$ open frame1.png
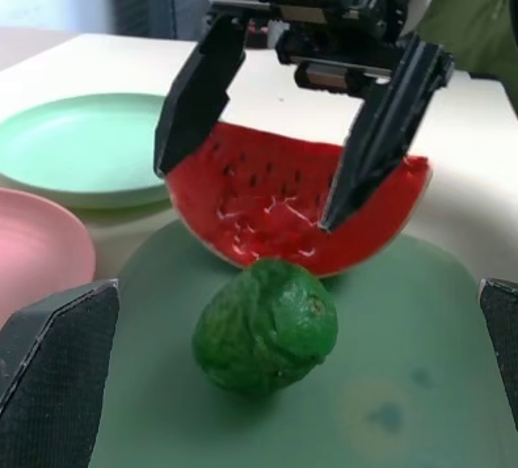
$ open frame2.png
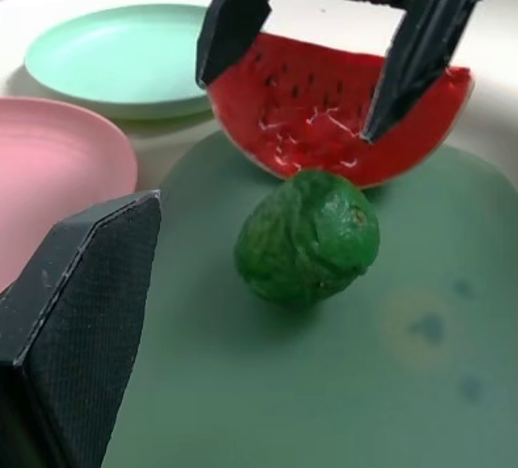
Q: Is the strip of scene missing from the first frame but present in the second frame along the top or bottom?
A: Bottom
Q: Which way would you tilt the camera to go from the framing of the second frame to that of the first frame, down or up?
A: Up
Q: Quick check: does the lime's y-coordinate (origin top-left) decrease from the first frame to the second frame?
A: Yes
